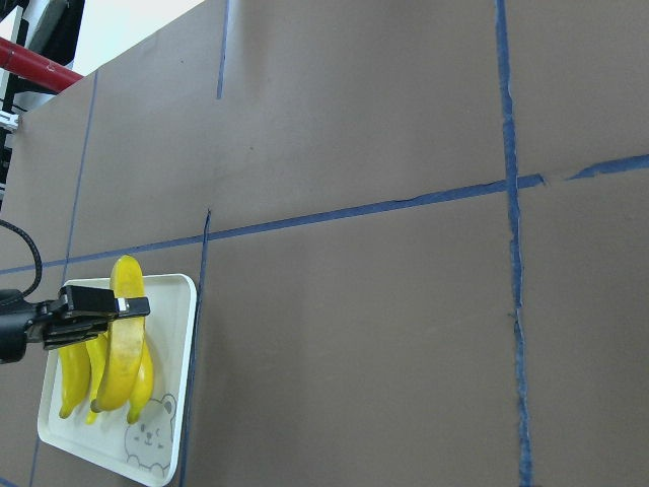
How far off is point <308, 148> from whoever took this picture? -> Approx. 54.7 cm
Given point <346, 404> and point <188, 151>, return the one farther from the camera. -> Point <188, 151>
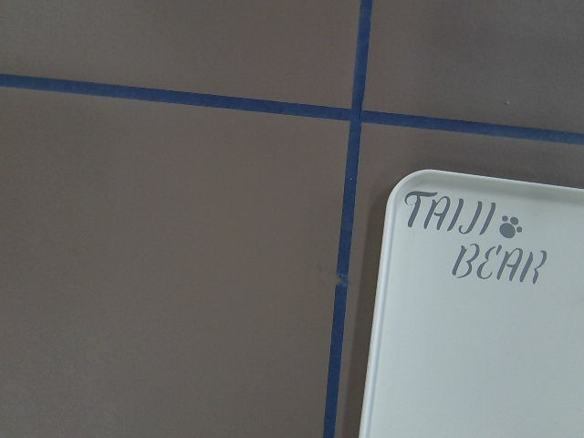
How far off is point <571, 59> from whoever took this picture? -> Approx. 36.0 cm
